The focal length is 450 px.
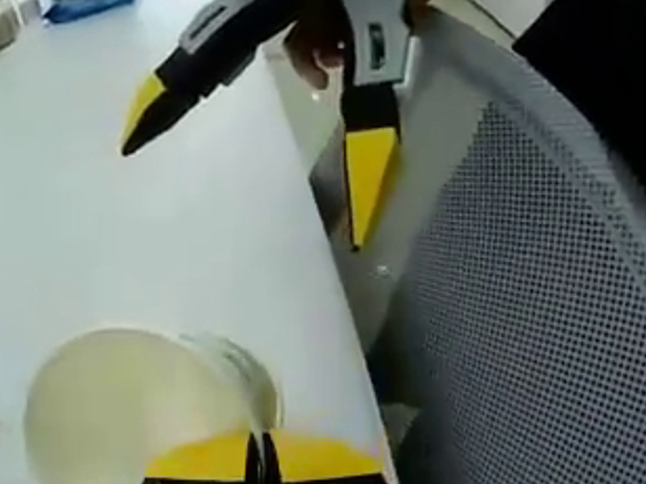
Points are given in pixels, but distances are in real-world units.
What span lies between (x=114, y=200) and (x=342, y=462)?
1.092 ft

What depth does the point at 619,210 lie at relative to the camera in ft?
0.61

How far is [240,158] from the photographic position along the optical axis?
0.39m

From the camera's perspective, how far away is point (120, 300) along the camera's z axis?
0.29 m

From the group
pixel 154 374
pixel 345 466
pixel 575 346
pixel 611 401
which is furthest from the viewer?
pixel 575 346

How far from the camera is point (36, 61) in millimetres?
515

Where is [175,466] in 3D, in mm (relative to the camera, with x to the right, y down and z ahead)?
(-29, 48, 81)

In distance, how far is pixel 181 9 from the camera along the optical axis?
60.5 centimetres

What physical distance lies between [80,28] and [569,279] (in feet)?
2.40

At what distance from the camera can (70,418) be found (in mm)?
100

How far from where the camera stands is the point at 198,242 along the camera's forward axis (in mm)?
331

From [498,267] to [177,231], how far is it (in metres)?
0.24

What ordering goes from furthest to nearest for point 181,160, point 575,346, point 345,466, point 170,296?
point 181,160 > point 170,296 > point 575,346 > point 345,466

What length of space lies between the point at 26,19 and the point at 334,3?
0.73 meters

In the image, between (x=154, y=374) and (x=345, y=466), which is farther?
(x=154, y=374)

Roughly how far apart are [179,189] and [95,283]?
111 millimetres

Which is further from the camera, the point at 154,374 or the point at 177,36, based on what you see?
the point at 177,36

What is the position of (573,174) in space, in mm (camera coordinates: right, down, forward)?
(137, -34, 211)

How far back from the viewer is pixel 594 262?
0.20 metres

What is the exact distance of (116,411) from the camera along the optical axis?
108 millimetres

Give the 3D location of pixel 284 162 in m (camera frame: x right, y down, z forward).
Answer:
(-0.034, -0.071, 0.389)

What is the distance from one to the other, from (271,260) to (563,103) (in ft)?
0.73

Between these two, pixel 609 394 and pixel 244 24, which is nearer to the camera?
pixel 609 394
